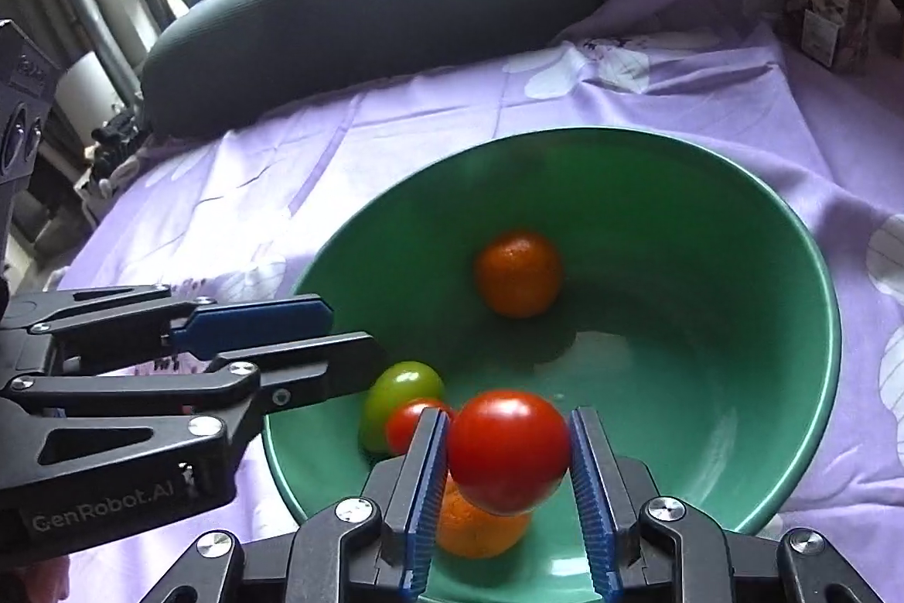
**Question:** If this photo were cut into a left photo and a right photo, which one, right or left, would the green bowl located at (694, 316) mostly fit into?
**Answer:** right

**Question:** Would taping a card over the right half of the image leave the green bowl located at (694, 316) mostly uncovered?
**Answer:** no

